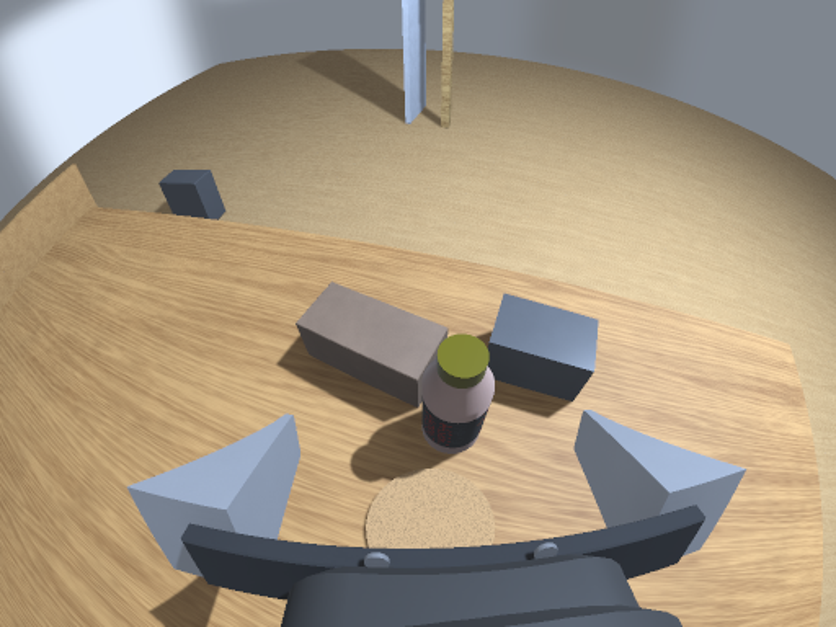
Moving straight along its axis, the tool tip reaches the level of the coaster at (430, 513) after 90 millimetres.
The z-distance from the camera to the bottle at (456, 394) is 218 millimetres.
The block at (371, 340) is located 178 millimetres from the end effector's fingertips.
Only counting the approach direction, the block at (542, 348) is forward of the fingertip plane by 156 millimetres.
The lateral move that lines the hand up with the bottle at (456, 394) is 16 millimetres right.
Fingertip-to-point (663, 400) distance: 294 millimetres.
